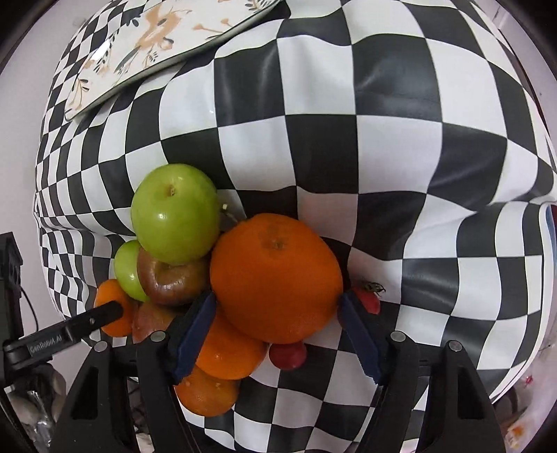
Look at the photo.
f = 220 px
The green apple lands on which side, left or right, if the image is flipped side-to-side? right
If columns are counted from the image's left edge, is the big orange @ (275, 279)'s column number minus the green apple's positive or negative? positive
